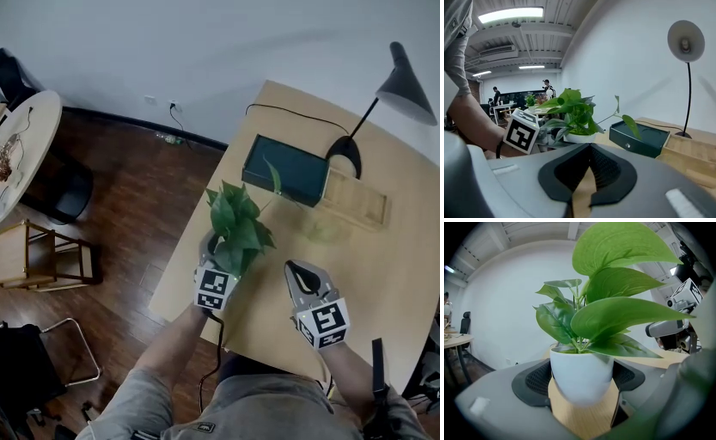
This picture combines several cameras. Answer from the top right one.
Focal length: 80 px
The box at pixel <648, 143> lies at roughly 201 millimeters from the camera.
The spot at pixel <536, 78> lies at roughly 4485 millimeters from the camera.
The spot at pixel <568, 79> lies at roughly 2915 millimeters from the camera.
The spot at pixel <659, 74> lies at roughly 428 millimeters from the camera.
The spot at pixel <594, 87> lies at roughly 1370 millimeters from the camera.
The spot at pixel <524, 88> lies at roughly 4365 millimeters from the camera.
